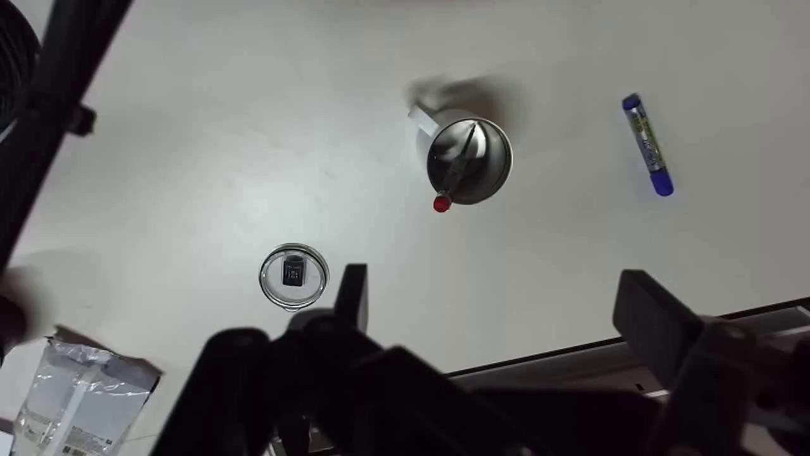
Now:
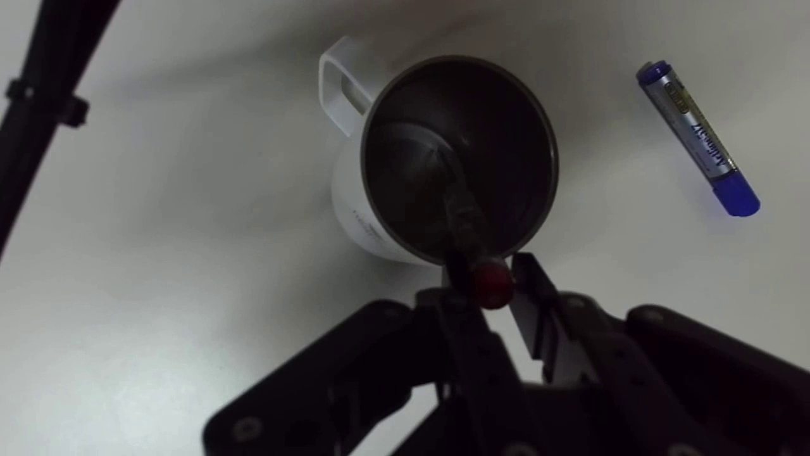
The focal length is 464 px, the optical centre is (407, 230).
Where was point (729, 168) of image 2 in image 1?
[659, 167]
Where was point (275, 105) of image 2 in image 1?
[409, 96]
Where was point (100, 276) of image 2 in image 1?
[321, 165]
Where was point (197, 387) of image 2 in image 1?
[353, 220]
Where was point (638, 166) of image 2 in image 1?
[605, 155]
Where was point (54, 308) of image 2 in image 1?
[303, 175]
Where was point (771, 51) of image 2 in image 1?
[732, 93]
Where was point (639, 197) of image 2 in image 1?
[600, 173]
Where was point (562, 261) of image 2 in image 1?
[542, 199]
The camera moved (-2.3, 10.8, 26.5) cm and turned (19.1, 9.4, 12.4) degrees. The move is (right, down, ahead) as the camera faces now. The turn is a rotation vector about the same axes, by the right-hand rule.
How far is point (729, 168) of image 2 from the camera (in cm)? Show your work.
In image 1: (659, 167)
Lens distortion: small
Corrected for the turn = (659, 167) rotated by (-19.1, -9.4, -12.4) degrees = (565, 280)
Disparity in x = 565 − 729 = -164 px
Pixels from centre = 565 − 407 = 158 px
Depth = (focal length × move right − pixels from centre × move ahead) ÷ disparity = (464 × (-2.3) − 158 × 26.5) ÷ (-164) = (-1067.2 − 4187) ÷ (-164) = -5254.2 ÷ (-164) = 32.0 cm
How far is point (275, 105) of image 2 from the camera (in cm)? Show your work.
In image 1: (409, 96)
Lens distortion: small
Corrected for the turn = (409, 96) rotated by (-19.1, -9.4, -12.4) degrees = (322, 263)
Disparity in y = 263 − 105 = 158 px
Pixels from centre = 263 − 230 = 33 px
Depth = (focal length × move down − pixels from centre × move ahead) ÷ disparity = (464 × 10.8 − 33 × 26.5) ÷ 158 = (5011.2 − 874.5) ÷ 158 = 4136.7 ÷ 158 = 26.2 cm
